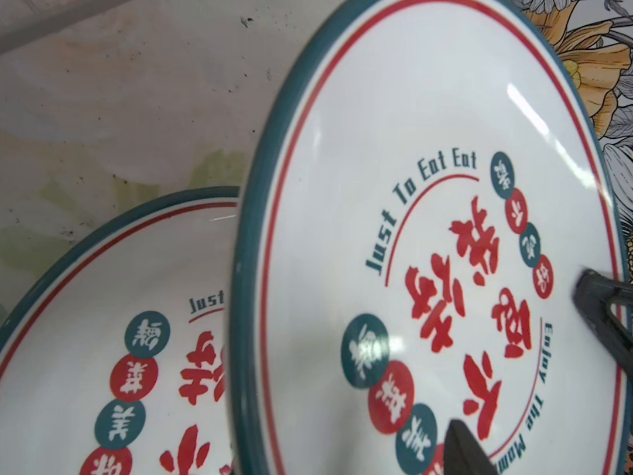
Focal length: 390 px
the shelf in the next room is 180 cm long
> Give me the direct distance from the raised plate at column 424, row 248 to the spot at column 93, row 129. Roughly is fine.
152 mm
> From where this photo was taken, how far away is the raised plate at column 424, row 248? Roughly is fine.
122 mm
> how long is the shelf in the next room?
the shelf in the next room is 180 cm long.
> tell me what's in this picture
a dark gripper is holding up a white plate with red and teal chinese designs, with a similar one behind it on a pale, stained surface and a floral pattern in the top right corner.
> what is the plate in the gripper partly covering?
another plate behind it
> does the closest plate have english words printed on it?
yes, it does
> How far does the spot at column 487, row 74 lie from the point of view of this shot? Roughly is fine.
138 mm
